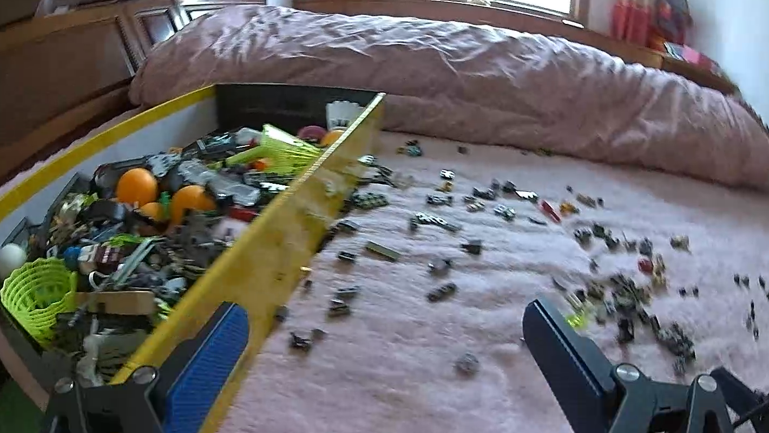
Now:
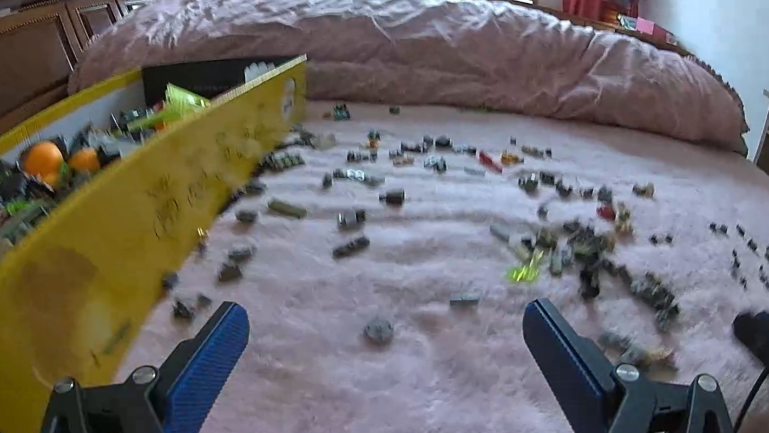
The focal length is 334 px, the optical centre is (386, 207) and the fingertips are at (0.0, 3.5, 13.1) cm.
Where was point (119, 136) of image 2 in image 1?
[217, 169]
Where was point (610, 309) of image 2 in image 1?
[640, 352]
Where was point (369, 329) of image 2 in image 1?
[461, 363]
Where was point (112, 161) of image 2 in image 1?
[230, 204]
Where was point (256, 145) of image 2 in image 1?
[341, 181]
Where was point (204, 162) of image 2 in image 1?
[312, 206]
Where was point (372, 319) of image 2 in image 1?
[463, 355]
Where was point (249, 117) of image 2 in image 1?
[344, 160]
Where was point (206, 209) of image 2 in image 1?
[306, 246]
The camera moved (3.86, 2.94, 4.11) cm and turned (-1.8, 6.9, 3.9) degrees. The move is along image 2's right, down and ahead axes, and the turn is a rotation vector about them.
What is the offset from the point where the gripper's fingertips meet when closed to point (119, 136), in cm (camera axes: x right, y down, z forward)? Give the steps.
In image 1: (217, 169)
Lens distortion: too large to triangulate
Estimated depth ~ 19.8 cm
Right of the camera ~ -21.3 cm
Down from the camera ~ -5.6 cm
From the fingertips = (right, down, depth) - fingertips = (-21.3, -5.6, 19.8) - (0.0, 3.5, 13.1) = (-21.3, -9.1, 6.7) cm
Would the fingertips close on that exact spot? no
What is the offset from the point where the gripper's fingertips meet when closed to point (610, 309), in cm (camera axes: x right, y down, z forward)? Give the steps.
In image 1: (640, 352)
Lens distortion: too large to triangulate
Estimated depth ~ 16.9 cm
Right of the camera ~ 14.1 cm
Down from the camera ~ 6.5 cm
From the fingertips = (right, down, depth) - fingertips = (14.1, 6.5, 16.9) - (0.0, 3.5, 13.1) = (14.1, 3.0, 3.8) cm
Would the fingertips close on that exact spot? no
